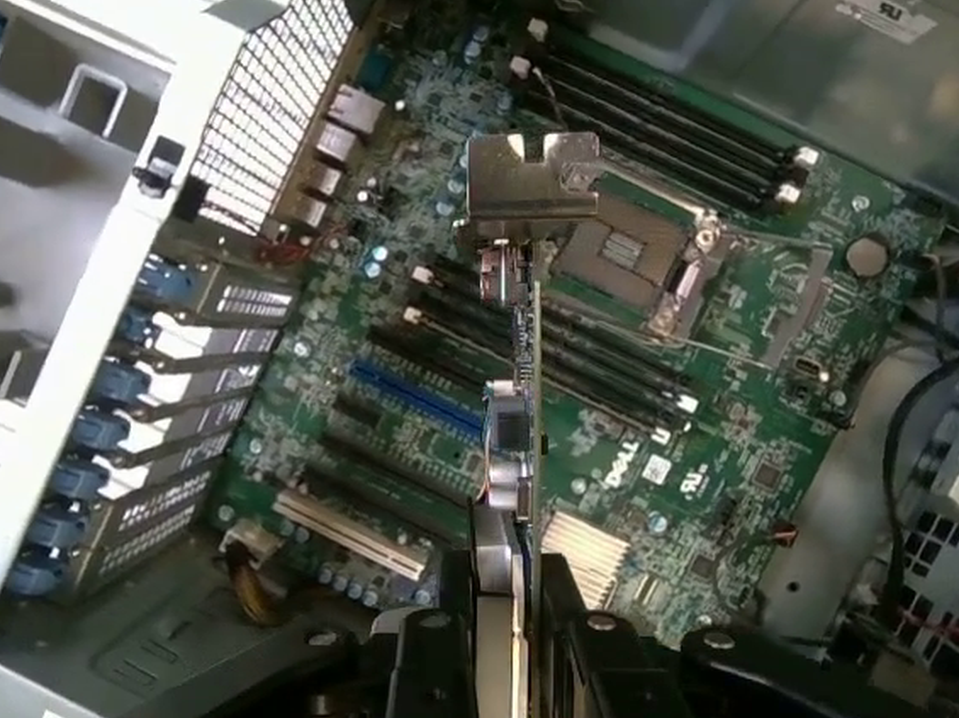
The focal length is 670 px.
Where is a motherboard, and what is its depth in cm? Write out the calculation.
Position in the image: (712, 342)
Edge pixels: (315, 246), (811, 478)
Size in the image = sqrt((811 - 315)**2 + (478 - 246)**2) = 548 px
Real size ~ 28.6 cm
Depth = focal length * real size / size in the image = 670 * 28.6 / 548 = 35.0 cm
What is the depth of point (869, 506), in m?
0.354
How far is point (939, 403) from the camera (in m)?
0.347
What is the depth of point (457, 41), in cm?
34.7
